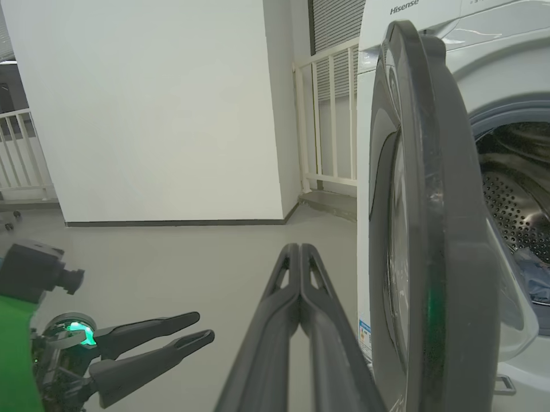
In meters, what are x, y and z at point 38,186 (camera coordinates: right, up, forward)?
(-1.827, 0.148, 2.191)

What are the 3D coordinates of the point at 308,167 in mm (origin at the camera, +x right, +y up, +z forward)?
(213, 242, 1763)

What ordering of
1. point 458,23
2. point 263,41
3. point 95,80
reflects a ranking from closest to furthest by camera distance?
point 458,23 < point 263,41 < point 95,80

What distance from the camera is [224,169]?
153.4 cm

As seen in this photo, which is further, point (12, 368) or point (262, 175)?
point (262, 175)

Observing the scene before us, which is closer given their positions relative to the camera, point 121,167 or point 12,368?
point 12,368

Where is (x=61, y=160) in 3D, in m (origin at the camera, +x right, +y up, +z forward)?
(-1.259, 0.268, 1.679)

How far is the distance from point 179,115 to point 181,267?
2.553 ft

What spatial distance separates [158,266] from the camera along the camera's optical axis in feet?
4.161

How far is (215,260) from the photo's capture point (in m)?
1.264

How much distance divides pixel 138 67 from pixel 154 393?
4.662 ft

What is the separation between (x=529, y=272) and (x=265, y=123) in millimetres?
1209

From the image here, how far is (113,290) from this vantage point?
1113 mm

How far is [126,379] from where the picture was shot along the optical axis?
16.6 cm

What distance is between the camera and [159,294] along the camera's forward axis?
3.463 feet

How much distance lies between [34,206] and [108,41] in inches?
64.11

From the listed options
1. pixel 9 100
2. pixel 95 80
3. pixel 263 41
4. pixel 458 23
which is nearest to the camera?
pixel 458 23

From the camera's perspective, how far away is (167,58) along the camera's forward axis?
54.15 inches

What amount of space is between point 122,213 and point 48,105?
71.1cm

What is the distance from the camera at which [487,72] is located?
0.306 metres

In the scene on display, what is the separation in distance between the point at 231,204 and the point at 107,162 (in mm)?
749

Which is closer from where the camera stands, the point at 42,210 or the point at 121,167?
the point at 121,167

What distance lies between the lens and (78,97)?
152.6 centimetres
